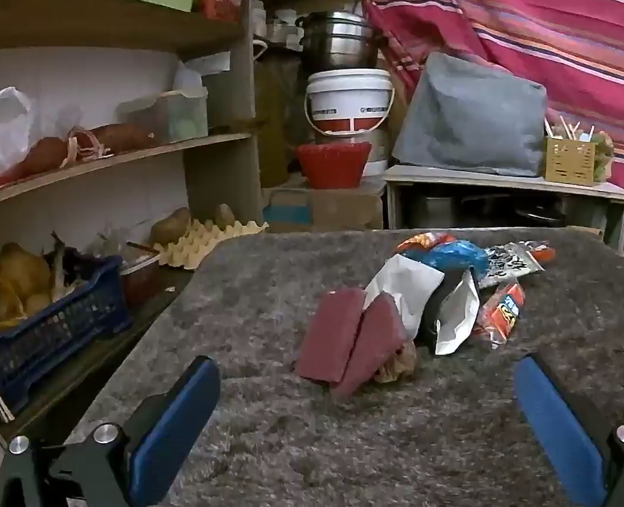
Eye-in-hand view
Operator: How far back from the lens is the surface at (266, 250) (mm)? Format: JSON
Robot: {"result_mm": 615}
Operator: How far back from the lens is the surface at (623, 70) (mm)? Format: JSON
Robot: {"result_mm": 847}
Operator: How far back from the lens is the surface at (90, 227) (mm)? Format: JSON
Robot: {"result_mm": 744}
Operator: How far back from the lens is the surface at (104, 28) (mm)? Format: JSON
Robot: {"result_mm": 557}
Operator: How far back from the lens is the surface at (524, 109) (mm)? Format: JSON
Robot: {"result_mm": 845}
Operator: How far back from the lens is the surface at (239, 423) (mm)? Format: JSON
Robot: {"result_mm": 265}
